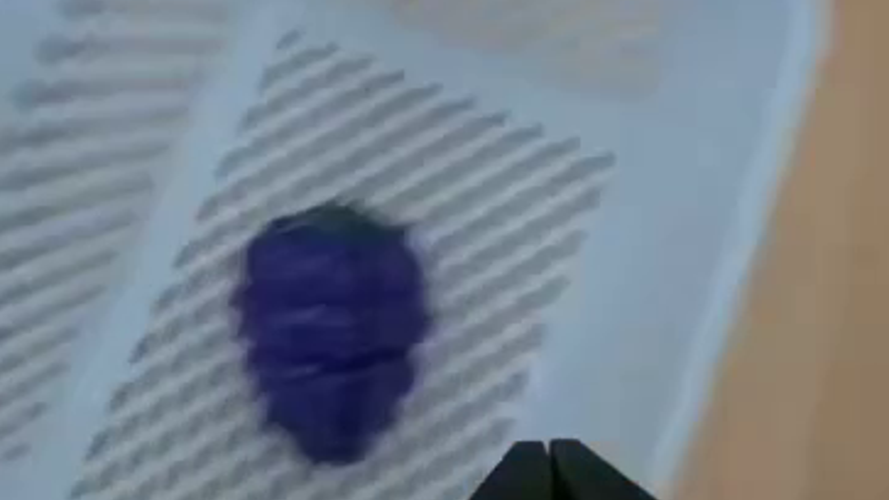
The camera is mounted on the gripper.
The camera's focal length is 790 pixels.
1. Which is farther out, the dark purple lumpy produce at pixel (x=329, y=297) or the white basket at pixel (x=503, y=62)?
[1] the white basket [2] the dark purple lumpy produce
1
